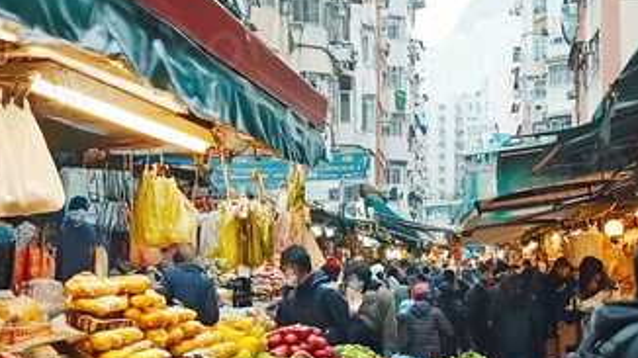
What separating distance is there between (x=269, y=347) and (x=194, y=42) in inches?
187

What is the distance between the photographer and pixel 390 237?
137 ft

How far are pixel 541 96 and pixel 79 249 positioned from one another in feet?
232

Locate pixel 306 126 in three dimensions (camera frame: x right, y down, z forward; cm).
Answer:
(-8, -36, 823)

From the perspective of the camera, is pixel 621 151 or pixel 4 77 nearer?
pixel 4 77

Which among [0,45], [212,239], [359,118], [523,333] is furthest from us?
[359,118]

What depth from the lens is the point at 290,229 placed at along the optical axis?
474 inches

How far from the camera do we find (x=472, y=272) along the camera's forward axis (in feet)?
137

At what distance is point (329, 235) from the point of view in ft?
95.6

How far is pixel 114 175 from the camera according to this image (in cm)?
1353

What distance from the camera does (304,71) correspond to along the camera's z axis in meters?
44.1

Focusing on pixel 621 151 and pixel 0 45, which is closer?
pixel 0 45

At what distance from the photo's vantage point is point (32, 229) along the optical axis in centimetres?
940

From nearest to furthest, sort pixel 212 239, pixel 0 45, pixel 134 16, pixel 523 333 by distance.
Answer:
pixel 134 16 → pixel 0 45 → pixel 212 239 → pixel 523 333

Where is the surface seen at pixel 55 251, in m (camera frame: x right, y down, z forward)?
(-2.34, 0.65, 10.52)

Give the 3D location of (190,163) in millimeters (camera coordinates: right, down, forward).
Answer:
(-1377, -159, 12750)

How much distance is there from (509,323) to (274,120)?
29.3ft

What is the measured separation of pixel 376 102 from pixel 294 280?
57.1 meters

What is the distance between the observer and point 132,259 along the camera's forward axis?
38.7 feet

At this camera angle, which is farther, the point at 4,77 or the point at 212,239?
the point at 212,239

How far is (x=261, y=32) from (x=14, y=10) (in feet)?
105

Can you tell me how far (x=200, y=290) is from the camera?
10729 mm

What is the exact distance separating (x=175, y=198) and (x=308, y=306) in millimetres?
3166
